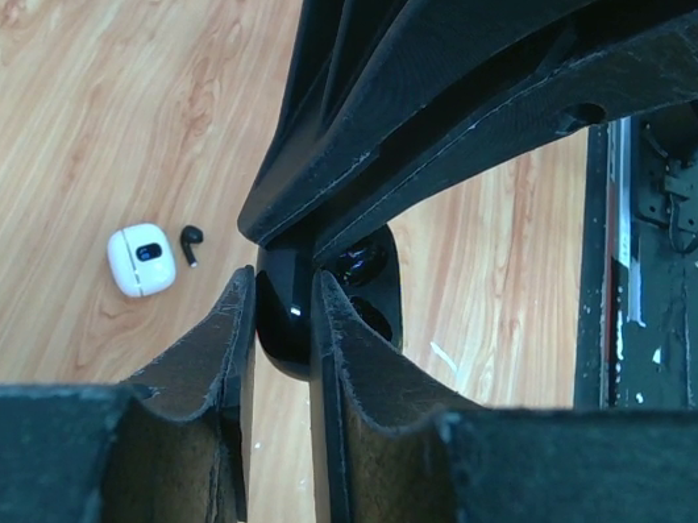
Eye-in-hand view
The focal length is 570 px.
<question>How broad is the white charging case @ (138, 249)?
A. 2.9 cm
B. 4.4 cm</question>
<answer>B</answer>
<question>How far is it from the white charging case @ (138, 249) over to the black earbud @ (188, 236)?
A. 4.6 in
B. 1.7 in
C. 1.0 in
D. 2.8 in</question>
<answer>B</answer>
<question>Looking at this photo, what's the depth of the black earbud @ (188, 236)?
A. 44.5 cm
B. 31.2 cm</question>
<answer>A</answer>
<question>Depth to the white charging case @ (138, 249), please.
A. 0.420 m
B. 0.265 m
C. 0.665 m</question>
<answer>A</answer>
